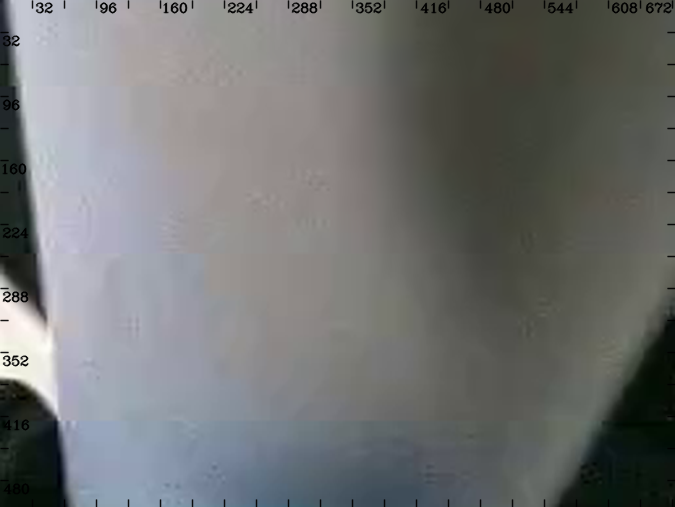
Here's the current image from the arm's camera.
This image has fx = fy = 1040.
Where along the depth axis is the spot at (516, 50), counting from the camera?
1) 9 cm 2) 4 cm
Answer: 2
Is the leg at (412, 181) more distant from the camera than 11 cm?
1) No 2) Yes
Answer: 1
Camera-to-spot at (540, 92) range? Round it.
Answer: 5 cm.
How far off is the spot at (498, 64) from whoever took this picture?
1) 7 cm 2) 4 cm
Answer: 2
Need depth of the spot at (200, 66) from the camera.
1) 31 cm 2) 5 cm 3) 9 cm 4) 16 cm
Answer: 2
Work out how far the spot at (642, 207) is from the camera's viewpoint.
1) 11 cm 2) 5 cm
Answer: 2
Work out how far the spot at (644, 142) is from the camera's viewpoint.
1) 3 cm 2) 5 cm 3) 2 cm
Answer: 2
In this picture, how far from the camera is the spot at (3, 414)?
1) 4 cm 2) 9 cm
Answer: 2
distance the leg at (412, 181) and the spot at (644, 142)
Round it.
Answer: 1 cm.
